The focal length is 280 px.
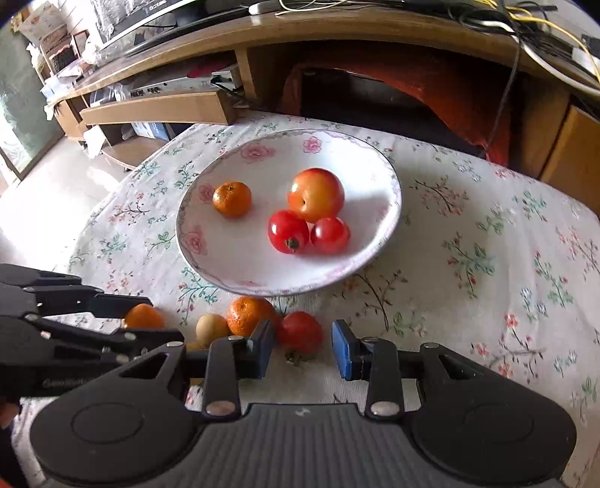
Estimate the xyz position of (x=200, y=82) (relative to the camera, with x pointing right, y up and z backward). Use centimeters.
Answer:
(-16.7, 29.1, -36.4)

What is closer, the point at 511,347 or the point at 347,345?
the point at 347,345

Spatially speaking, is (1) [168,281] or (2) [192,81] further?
(2) [192,81]

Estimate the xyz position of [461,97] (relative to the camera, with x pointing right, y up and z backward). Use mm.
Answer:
(221, 230, -296)

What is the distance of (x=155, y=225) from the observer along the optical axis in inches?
10.35

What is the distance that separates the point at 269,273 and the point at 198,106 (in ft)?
1.022

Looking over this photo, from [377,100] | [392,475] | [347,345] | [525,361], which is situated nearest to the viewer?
[392,475]

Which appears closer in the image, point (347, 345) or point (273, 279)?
point (347, 345)

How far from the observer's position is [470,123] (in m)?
0.303

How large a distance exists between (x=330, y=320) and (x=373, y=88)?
33.5cm

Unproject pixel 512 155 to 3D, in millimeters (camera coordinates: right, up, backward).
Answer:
(327, 165, -323)

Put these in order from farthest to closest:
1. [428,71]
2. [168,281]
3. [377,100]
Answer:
1. [377,100]
2. [428,71]
3. [168,281]

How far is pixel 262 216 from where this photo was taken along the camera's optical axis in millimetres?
241

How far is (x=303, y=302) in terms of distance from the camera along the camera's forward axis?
197mm

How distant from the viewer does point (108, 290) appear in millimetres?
226

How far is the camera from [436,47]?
0.203 meters

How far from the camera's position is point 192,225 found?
0.221 meters

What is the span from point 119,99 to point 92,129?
0.471 meters

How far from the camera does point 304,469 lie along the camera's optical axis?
40 mm

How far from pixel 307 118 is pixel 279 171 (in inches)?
5.08

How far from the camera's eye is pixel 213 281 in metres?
0.176

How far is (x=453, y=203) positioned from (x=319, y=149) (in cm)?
13.8

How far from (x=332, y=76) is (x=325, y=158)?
19.2 centimetres
